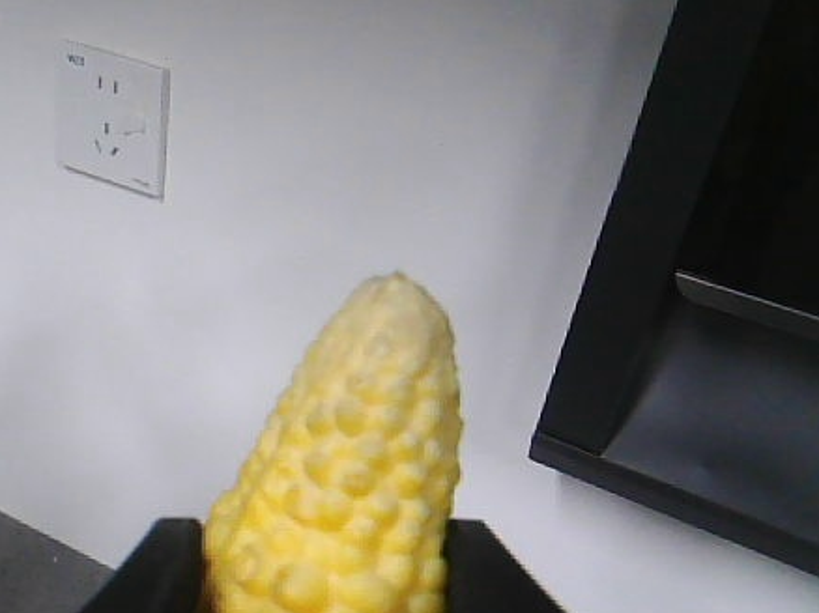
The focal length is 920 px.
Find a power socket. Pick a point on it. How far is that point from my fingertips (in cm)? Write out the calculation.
Where the fingertips would meet: pixel (325, 591), depth ≈ 12.0 cm
Power socket: pixel (113, 96), depth ≈ 62.9 cm
Ahead = object depth − fingertip depth = 62.9 − 12.0 = 50.9 cm
Right of the fingertips ≈ -14.4 cm
Down from the fingertips ≈ -21.0 cm
Total distance = √(ahead² + right² + down²) = √(50.9² + (-14.4)² + (-21.0)²) = 56.9 cm
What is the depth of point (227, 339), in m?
0.670
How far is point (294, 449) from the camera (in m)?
0.107
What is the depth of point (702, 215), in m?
0.418
